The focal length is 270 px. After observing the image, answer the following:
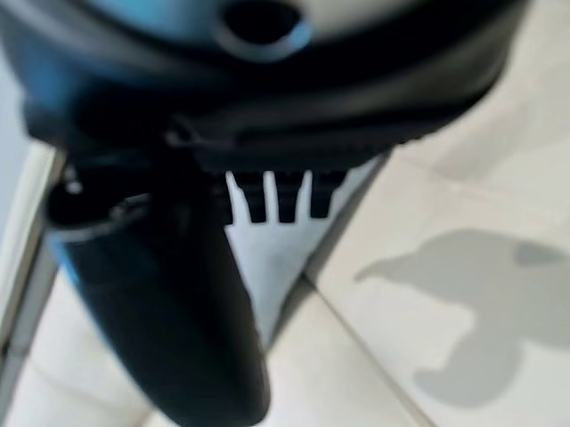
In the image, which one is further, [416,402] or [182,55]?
[416,402]

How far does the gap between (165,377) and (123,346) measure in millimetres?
13

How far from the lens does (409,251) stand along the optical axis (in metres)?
0.289

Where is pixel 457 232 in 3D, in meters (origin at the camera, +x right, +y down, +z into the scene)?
(0.166, 0.010, 0.258)

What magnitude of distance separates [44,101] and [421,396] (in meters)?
0.326

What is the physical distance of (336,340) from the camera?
335mm

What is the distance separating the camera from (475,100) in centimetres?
6.0

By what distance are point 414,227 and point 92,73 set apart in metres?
0.303

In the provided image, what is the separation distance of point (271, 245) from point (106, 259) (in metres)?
0.282

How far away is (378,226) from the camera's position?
32.3cm

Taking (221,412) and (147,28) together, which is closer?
(147,28)

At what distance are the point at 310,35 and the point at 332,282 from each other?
1.095 ft

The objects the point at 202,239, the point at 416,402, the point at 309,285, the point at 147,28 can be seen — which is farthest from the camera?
the point at 309,285

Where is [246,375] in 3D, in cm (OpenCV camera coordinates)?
(-1.1, 4.5, 7.9)

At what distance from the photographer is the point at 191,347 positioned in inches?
2.53

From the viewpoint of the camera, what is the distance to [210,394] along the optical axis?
73 millimetres

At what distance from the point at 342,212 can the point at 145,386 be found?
1.036 ft

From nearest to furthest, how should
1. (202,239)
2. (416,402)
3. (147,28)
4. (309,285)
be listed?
(147,28)
(202,239)
(416,402)
(309,285)

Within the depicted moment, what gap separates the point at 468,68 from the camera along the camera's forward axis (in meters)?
0.050

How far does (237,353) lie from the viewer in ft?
0.244

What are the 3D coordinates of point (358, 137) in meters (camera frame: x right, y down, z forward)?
(0.017, -0.019, 0.061)

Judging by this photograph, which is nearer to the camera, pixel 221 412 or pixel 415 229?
pixel 221 412

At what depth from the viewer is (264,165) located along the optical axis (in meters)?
0.071
